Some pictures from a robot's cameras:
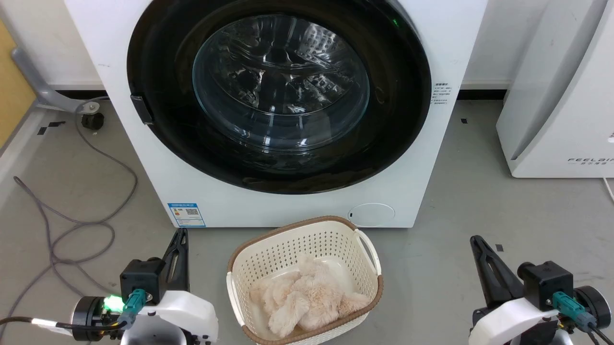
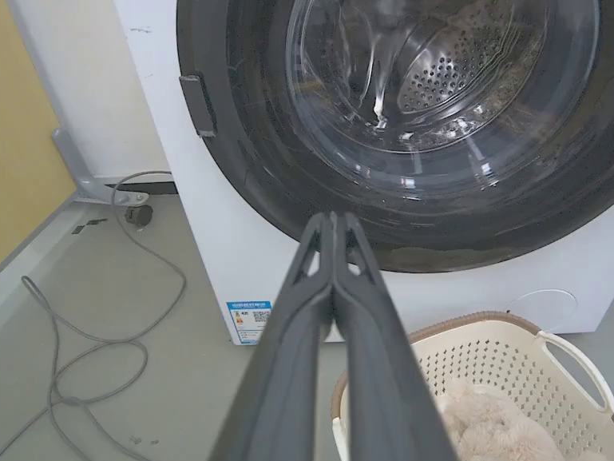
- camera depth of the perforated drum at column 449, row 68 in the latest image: 408 mm
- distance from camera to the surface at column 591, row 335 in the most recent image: 641 mm
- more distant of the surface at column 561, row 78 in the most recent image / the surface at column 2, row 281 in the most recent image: the surface at column 2, row 281 in the most recent image
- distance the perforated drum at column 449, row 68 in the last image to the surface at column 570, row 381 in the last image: 400 mm
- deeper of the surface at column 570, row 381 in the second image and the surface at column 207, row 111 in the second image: the surface at column 570, row 381 in the second image
